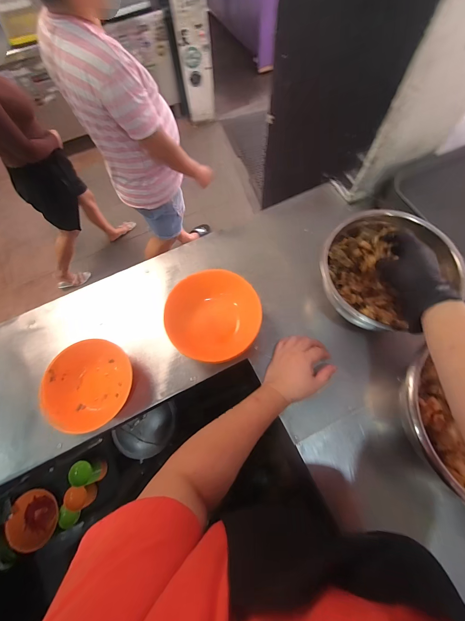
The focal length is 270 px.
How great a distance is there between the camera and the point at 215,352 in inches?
18.67

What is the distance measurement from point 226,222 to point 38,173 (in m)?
1.53

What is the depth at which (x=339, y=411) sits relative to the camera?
1.587ft

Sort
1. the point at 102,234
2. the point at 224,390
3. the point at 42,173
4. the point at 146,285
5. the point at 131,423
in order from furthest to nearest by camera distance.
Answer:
the point at 102,234 → the point at 42,173 → the point at 224,390 → the point at 131,423 → the point at 146,285

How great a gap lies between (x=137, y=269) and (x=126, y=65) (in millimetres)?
705

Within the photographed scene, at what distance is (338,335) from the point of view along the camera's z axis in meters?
0.53

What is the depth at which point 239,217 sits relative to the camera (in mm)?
2586

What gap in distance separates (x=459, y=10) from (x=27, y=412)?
932 mm

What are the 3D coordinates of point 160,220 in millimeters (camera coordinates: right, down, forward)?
(-376, -474, 1418)

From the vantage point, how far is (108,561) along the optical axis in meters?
0.22

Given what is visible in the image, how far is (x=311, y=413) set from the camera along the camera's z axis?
48.6 cm

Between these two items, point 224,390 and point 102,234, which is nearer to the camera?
point 224,390

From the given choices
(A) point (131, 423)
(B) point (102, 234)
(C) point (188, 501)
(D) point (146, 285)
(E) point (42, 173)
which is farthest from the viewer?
(B) point (102, 234)

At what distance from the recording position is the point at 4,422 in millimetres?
512

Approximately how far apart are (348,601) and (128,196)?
4.716 feet

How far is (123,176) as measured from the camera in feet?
3.89

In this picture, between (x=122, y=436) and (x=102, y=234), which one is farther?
(x=102, y=234)

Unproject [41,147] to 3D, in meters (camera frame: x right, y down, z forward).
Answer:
(-0.886, -0.756, 1.256)

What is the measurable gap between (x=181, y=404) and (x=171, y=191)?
1.01 meters

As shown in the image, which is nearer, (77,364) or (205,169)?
(77,364)

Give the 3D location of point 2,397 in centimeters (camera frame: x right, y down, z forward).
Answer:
(-45.2, 17.1, 53.2)

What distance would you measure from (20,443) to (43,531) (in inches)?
29.81

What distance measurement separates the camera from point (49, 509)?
930mm
